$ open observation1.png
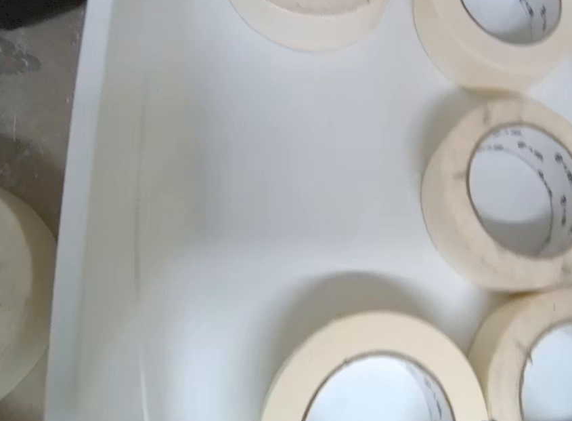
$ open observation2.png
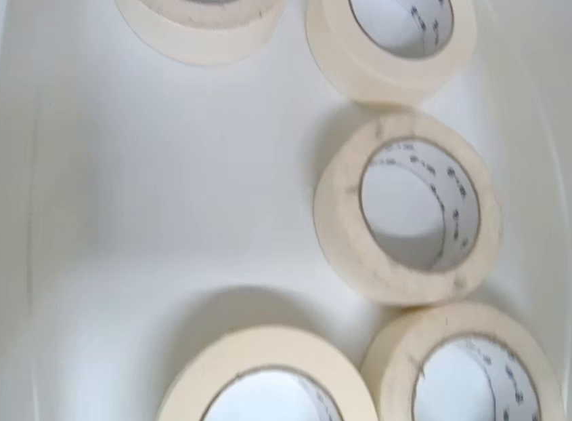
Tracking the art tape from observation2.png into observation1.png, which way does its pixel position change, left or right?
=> right
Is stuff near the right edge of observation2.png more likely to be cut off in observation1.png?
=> yes
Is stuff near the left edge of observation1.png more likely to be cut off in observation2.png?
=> yes
